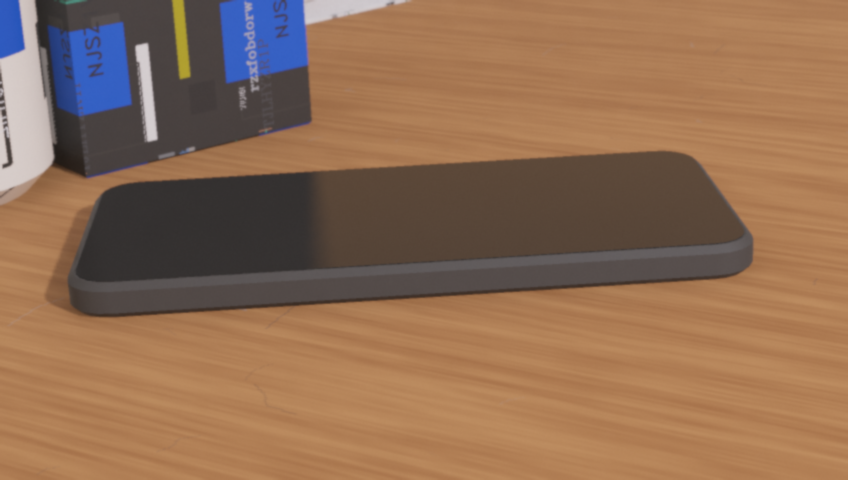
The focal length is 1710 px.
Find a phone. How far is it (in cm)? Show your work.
Location: (404, 234)
Edges: (76, 252), (734, 211)
Size in pixels = sqrt((734 - 76)^2 + (252 - 211)^2) = 659 px
Real size ≈ 14.9 cm
Distance from the camera = focal length * real size / size in pixels = 1710 * 14.9 / 659 = 38.7 cm
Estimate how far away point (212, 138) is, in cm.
48.1
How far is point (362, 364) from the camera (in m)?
0.338
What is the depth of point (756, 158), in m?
0.453
